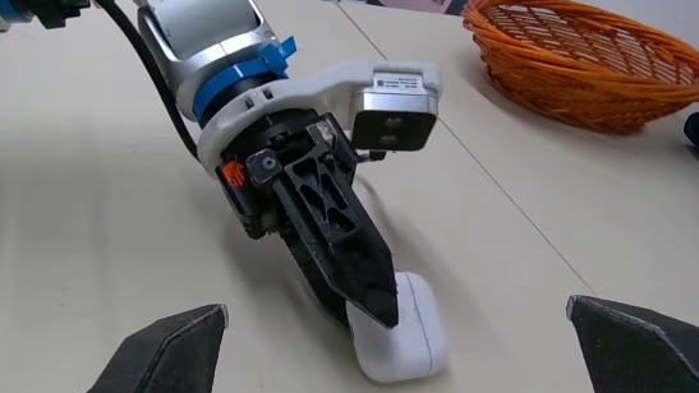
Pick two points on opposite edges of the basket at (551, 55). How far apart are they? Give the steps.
Real size: about 22.6 cm
Edges: (464, 26), (693, 102)
Apparent size = sqrt((693 - 464)^2 + (102 - 26)^2) = 241 px
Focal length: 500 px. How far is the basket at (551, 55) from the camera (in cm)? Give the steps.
Distance = focal length * real size / apparent size = 500 * 22.6 / 241 = 46.9 cm
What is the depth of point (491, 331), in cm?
26.7
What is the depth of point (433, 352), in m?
0.226
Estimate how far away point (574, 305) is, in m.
0.104
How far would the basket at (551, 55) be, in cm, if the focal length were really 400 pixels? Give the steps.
Distance = focal length * real size / apparent size = 400 * 22.6 / 241 = 37.5 cm
